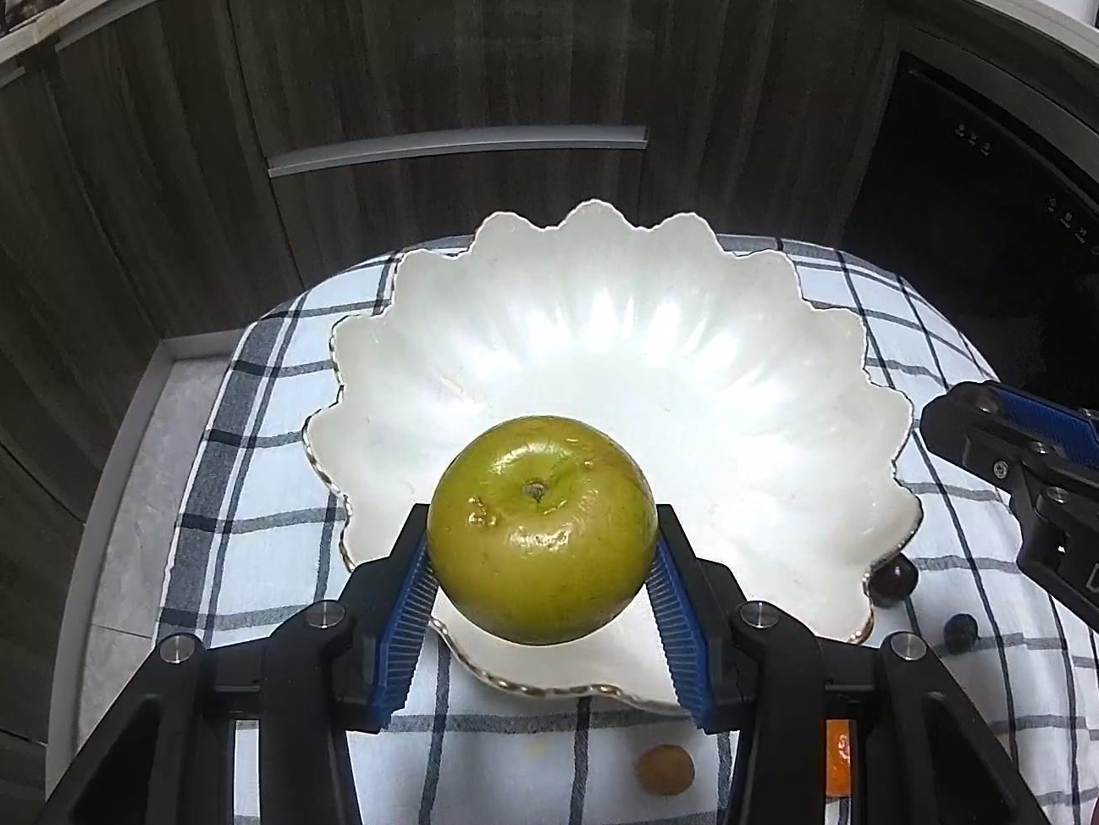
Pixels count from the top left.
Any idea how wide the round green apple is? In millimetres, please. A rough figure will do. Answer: 44
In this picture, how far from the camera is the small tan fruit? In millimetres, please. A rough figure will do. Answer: 157
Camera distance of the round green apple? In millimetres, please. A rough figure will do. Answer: 87
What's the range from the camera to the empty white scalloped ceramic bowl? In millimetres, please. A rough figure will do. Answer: 304
